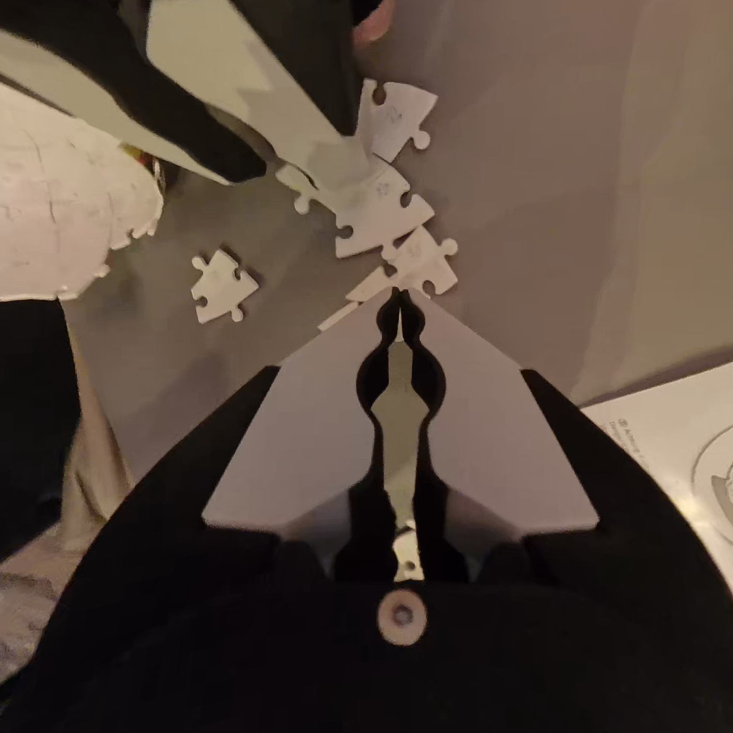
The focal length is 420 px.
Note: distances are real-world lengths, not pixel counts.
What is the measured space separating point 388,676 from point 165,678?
24 mm

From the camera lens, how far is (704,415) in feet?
0.407

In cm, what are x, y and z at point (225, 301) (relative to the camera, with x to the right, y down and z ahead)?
(-6.3, -3.2, 19.6)

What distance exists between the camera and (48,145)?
0.648 feet

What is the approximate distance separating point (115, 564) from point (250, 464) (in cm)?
2.2

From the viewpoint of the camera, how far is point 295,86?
75 millimetres

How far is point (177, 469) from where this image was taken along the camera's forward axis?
7.7 centimetres

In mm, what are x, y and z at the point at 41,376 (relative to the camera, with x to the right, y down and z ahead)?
(-209, 3, 293)

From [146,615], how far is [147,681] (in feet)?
0.033

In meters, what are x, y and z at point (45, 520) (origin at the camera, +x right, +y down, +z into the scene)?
(-0.251, 0.117, 0.367)

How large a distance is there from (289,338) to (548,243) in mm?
114

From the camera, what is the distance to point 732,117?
0.097m

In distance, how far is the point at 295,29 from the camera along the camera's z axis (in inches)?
2.38

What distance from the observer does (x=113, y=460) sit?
0.327m

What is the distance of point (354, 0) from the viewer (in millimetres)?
74

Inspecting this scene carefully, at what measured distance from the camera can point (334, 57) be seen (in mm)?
67
